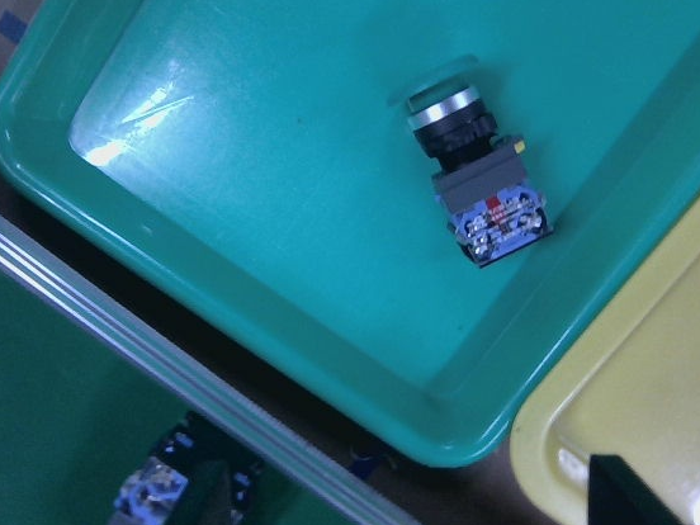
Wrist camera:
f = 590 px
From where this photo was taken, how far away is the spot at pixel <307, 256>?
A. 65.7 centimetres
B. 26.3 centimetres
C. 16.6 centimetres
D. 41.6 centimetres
B
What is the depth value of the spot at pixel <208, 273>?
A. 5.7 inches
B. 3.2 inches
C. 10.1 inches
C
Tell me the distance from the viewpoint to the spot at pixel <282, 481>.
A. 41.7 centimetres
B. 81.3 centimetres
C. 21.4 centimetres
C
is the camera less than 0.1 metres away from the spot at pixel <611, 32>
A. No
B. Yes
A
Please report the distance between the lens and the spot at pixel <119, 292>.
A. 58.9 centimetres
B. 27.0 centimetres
B
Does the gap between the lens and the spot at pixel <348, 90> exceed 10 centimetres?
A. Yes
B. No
A
